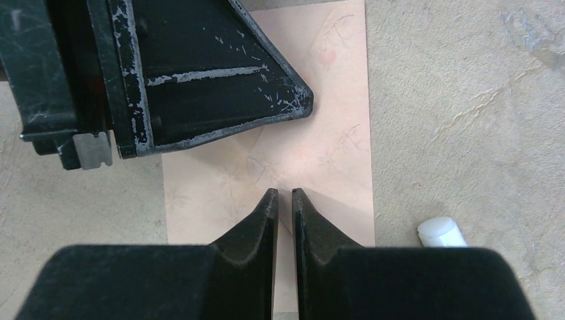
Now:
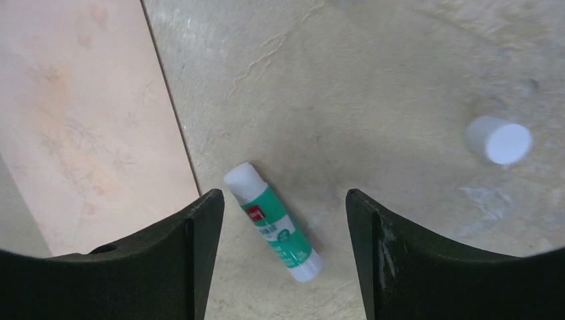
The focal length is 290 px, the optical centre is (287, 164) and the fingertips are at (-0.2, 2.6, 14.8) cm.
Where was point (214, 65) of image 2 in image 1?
[418, 112]
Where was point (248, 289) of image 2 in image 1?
out of view
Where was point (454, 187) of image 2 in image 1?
out of view
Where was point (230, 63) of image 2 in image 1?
[435, 112]
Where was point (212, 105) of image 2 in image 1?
[409, 153]
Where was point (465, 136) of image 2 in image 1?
out of view
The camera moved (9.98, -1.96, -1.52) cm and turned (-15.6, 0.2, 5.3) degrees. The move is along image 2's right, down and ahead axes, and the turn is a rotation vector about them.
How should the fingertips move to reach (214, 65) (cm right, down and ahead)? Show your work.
Match in image 1: (418, 112)
Lens distortion: small
Without the rotation = (418, 112) rotated by (15.6, -0.2, -5.3) degrees = (420, 11)
Parallax in x = 420 - 214 = 206 px
Pixels from centre = 420 - 287 = 133 px
Depth = (focal length * move right - pixels from centre * move ahead) / parallax = (290 * 9.98 - 133 * (-1.52)) / 206 = (2894.2 - (-202.16)) / 206 = 3096.36 / 206 = 15.0 cm
Right of the camera = (x - centre x) * depth / focal length = (214 - 287) * 15.0 / 290 = -3.8 cm
Down from the camera = (y - centre y) * depth / focal length = (65 - 164) * 15.0 / 290 = -5.1 cm
Offset = (right, down, depth) - fingertips = (-3.8, -5.1, 15.0) - (-0.2, 2.6, 14.8) = (-3.6, -7.7, 0.2) cm
Would closing now pinch that exact spot? no
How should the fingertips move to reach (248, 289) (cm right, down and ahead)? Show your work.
Match in image 1: out of view, so can't triangulate
Depth: about 19.8 cm
Right of the camera = (x - centre x) * depth / focal length = (248 - 287) * 19.8 / 290 = -2.7 cm
Down from the camera = (y - centre y) * depth / focal length = (289 - 164) * 19.8 / 290 = 8.5 cm
Offset = (right, down, depth) - fingertips = (-2.7, 8.5, 19.8) - (-0.2, 2.6, 14.8) = (-2.5, 5.9, 5.0) cm
Would closing now pinch that exact spot? no
